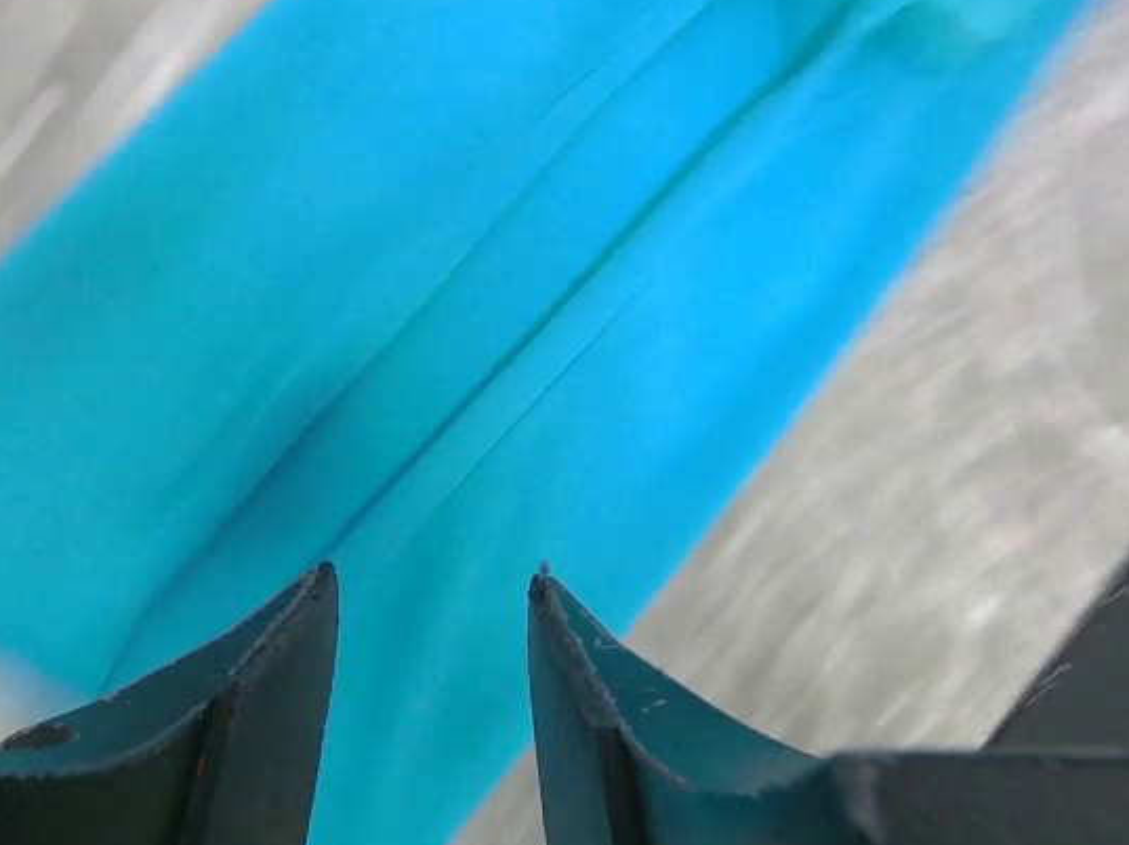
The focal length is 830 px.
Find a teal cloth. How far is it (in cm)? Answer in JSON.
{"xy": [459, 289], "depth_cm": 27.7}
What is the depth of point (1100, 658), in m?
0.391
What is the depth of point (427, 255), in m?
0.272
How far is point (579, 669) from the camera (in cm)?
9.9
